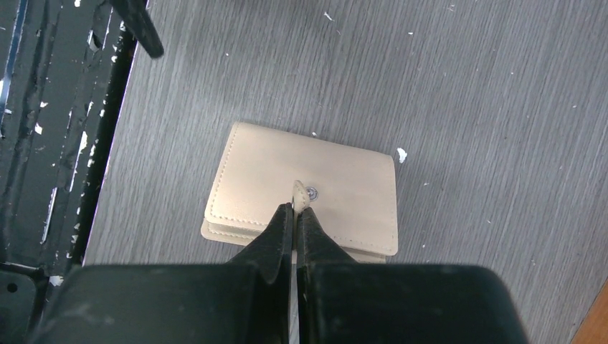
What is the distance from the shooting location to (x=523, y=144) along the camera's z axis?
0.723 ft

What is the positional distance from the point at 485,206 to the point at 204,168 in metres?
0.200

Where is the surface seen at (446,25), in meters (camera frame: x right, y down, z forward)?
(0.100, -0.103, 0.211)

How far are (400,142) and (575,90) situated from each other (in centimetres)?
13.3

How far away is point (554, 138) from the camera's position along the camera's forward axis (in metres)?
0.222

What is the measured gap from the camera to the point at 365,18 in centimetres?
20.7

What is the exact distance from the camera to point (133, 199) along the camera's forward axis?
20.7 centimetres

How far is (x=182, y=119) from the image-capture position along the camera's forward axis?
0.673 ft

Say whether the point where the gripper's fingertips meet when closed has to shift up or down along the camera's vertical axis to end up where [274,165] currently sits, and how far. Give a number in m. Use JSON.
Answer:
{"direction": "up", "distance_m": 0.024}

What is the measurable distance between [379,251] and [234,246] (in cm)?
10.2

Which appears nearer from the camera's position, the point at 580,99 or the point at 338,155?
the point at 338,155

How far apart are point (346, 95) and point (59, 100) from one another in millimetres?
187

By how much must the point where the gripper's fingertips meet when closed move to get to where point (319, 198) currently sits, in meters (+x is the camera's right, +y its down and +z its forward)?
(0.013, -0.006, 0.020)

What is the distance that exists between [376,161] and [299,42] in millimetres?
94

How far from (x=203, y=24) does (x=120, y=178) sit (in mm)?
116

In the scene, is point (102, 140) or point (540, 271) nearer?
point (102, 140)

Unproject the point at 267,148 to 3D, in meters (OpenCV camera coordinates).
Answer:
(-0.019, -0.016, 0.183)

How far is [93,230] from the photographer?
20.7 centimetres

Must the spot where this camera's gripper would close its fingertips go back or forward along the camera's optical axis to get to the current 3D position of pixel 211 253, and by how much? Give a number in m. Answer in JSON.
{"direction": "forward", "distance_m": 0.064}

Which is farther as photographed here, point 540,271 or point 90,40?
point 540,271

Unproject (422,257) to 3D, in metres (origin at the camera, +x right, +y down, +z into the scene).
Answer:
(0.088, 0.059, 0.223)

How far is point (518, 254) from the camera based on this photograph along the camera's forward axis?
0.227 meters

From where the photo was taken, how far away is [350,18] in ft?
0.678

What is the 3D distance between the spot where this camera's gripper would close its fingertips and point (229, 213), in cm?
3.4

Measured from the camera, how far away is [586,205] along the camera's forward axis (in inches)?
8.94
